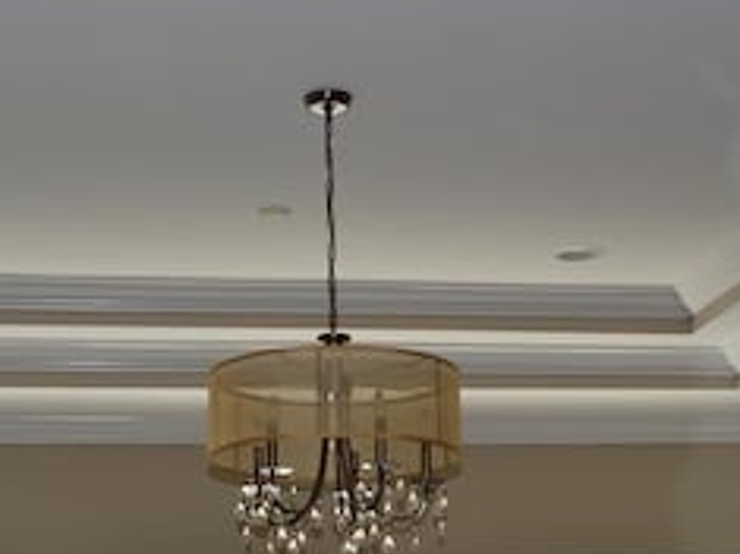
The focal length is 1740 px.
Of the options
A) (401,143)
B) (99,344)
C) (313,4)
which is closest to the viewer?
(313,4)

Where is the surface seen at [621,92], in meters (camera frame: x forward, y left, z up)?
(4.40, -0.64, 0.47)

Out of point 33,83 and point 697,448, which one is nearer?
point 33,83

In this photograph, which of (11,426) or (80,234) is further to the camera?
(11,426)

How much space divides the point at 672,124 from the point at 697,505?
117 inches

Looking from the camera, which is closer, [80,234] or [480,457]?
[80,234]

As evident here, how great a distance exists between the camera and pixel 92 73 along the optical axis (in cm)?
417

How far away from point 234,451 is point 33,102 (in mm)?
1006

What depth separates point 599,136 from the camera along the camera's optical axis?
4696 millimetres

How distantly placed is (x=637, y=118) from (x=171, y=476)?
2.95m

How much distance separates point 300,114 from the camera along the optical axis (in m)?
4.44

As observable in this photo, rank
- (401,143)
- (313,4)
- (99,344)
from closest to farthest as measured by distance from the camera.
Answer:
(313,4) → (401,143) → (99,344)

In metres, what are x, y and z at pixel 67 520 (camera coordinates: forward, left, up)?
(6.70, 1.16, -0.93)

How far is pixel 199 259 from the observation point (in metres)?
5.67

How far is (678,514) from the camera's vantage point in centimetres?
718

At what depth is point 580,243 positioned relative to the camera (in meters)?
5.63

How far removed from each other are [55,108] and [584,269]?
87.1 inches

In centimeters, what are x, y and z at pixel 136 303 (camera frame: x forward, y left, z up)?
(593, 79, -9)

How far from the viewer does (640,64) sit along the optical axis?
4230 mm

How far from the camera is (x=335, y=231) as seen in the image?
17.7 feet

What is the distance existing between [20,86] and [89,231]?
3.78 ft

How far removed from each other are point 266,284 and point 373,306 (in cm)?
40

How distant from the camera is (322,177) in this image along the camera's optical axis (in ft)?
16.1
